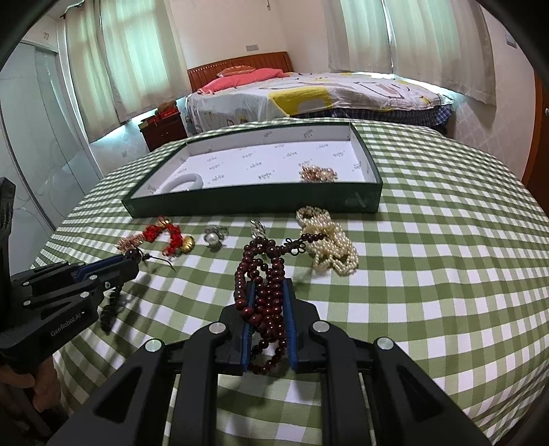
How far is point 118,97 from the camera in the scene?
1.468 meters

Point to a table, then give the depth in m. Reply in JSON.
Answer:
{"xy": [446, 274], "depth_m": 0.123}

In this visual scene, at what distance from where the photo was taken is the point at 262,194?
20.0 centimetres

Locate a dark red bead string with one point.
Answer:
(264, 274)

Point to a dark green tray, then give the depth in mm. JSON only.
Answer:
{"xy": [261, 202], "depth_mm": 208}

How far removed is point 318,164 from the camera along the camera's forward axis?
27.3cm

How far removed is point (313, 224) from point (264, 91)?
0.639m

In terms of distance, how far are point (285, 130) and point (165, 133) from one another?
6.718ft

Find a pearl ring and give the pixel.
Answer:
(214,237)

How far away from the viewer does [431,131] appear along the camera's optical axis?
401 mm

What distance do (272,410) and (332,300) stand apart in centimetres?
8.3

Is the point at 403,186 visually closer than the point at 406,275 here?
No

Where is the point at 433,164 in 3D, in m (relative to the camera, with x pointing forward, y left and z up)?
(0.242, -0.263, 0.114)

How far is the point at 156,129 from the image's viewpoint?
5.727ft

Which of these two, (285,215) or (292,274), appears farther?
(285,215)

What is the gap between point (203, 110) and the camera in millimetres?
1300

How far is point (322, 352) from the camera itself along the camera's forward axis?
0.067 m

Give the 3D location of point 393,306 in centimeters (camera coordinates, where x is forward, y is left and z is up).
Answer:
(12.1, -8.7, -4.9)

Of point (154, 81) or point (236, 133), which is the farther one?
point (154, 81)

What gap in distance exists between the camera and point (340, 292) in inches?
5.49

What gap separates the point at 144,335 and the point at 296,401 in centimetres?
12.6
